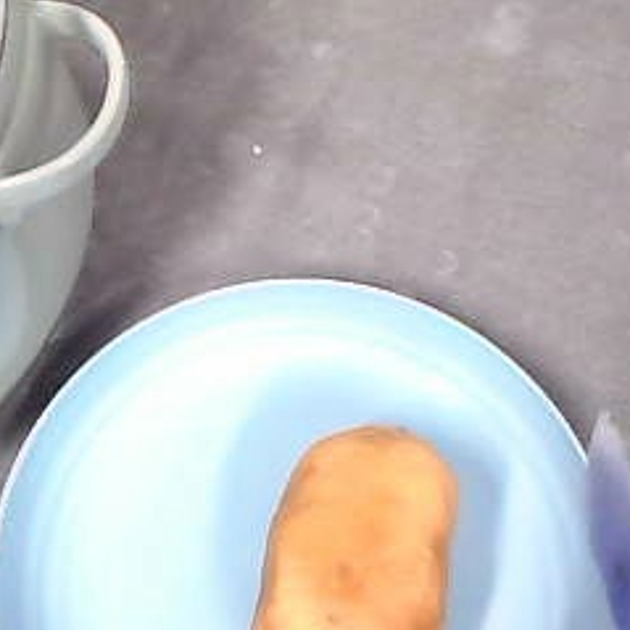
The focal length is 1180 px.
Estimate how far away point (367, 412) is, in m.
0.42
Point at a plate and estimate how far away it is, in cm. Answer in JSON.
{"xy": [148, 475], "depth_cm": 41.6}
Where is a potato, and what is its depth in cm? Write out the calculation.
Pixel: (349, 626)
Opposite edges: (264, 564), (443, 597)
Size in pixels = sqrt((443 - 264)^2 + (597 - 564)^2) = 182 px
True size: about 5.2 cm
Depth = focal length * true size / size in pixels = 1180 * 5.2 / 182 = 33.7 cm
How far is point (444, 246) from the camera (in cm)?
45.2
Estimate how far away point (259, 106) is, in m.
0.49
